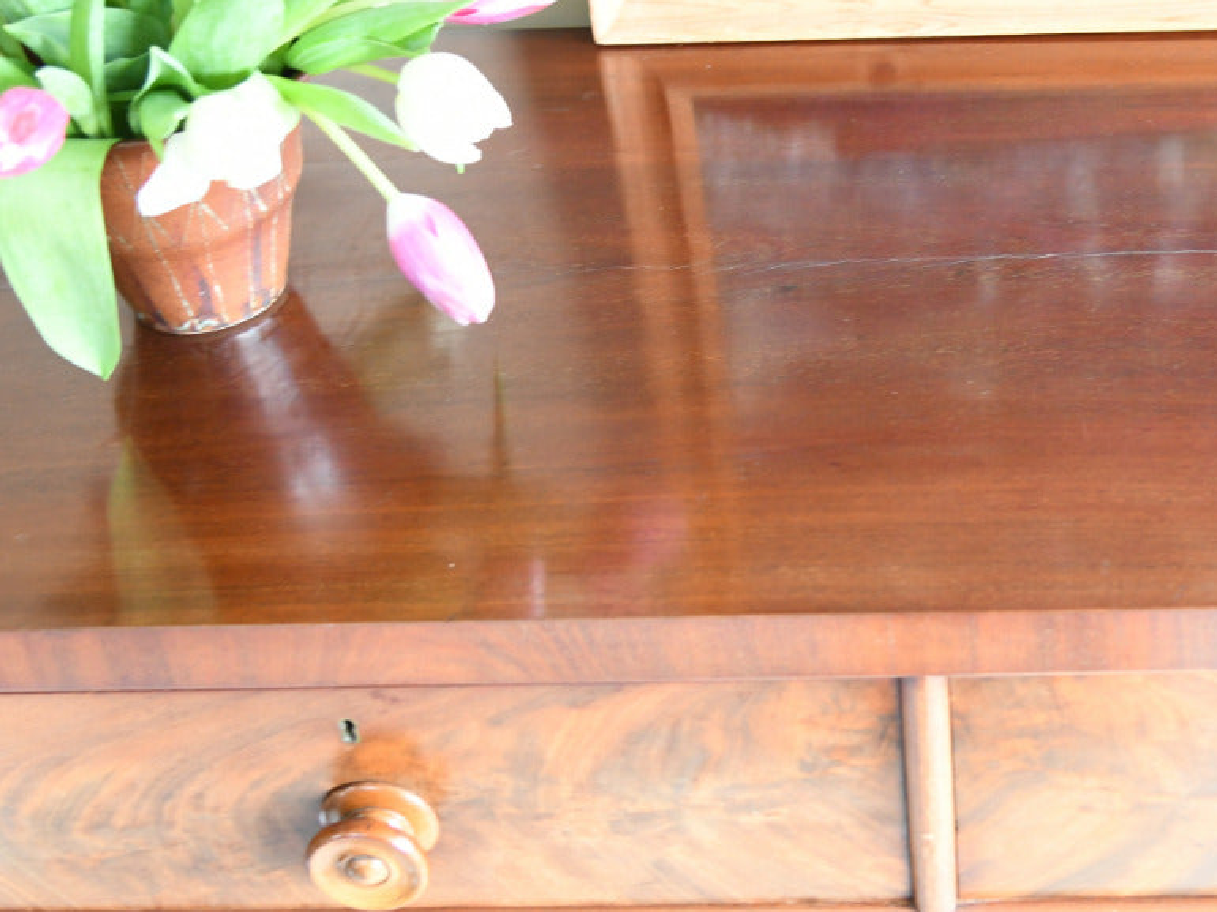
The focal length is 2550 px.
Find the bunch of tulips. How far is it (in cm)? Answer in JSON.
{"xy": [128, 21], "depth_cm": 118.8}
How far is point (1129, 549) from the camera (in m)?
1.10
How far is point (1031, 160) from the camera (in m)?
1.38
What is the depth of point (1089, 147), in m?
1.39
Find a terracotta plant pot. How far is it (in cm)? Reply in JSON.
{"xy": [201, 244], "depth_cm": 124.4}
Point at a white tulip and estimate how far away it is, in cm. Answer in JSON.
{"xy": [218, 147], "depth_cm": 113.9}
